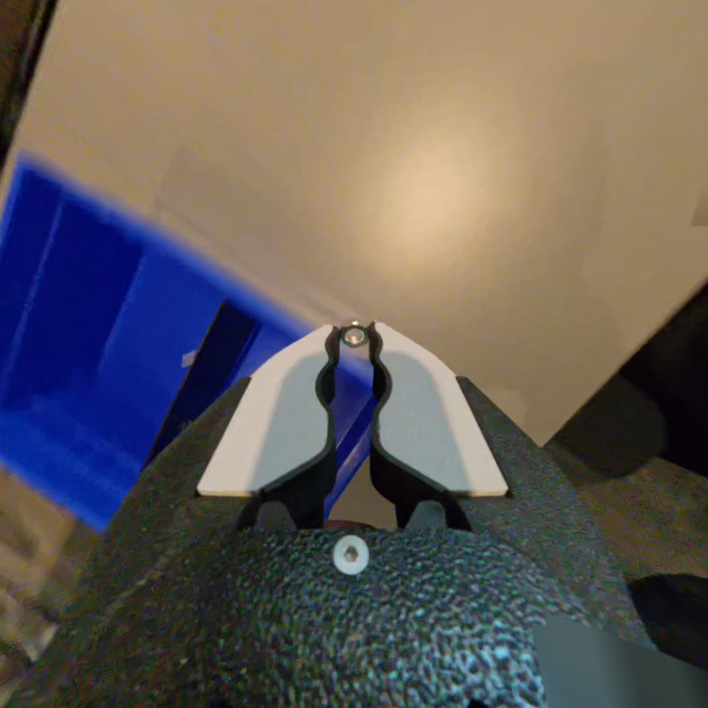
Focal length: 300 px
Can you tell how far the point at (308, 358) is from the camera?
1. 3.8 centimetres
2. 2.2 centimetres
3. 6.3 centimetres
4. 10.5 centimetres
4.
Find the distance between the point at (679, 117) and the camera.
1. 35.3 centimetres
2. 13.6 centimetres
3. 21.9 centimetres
3.
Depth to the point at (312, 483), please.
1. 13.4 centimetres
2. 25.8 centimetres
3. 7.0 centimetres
3.
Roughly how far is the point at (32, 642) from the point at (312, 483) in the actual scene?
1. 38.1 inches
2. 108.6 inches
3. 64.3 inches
2.
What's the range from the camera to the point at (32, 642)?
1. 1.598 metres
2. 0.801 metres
1.
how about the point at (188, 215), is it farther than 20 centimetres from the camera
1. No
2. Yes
2.
